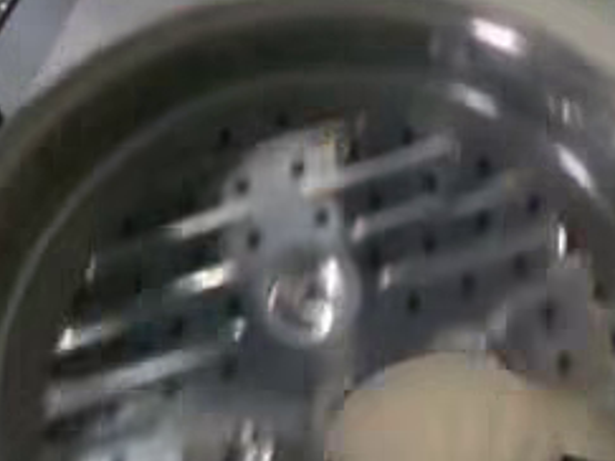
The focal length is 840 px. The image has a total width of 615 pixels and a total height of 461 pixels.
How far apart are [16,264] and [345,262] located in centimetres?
12.9

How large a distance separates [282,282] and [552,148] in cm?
12.7

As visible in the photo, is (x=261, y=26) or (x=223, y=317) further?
(x=223, y=317)

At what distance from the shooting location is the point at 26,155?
1.004 feet

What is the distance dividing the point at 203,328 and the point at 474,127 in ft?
0.468

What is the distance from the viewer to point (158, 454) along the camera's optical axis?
345 mm

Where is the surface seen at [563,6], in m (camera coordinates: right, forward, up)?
(0.164, 0.528, 0.143)

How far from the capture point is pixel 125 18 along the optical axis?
537mm

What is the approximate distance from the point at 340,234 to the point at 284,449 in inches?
3.67

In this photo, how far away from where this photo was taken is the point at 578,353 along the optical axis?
0.343 m

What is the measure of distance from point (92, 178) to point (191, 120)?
0.155 feet

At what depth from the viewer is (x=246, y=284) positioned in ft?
1.178

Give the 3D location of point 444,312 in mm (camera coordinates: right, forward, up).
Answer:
(58, 349, -35)

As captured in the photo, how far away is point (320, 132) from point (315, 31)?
5.6 centimetres

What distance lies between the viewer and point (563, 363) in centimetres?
34.2

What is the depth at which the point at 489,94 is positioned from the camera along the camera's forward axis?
1.125 feet

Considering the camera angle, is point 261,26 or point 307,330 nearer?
point 261,26

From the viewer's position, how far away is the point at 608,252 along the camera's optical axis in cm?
34.2

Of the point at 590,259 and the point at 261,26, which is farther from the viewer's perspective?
the point at 590,259

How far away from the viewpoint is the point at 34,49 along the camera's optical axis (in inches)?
43.83

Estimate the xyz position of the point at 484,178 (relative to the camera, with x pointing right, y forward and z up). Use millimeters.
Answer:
(77, 359, 22)
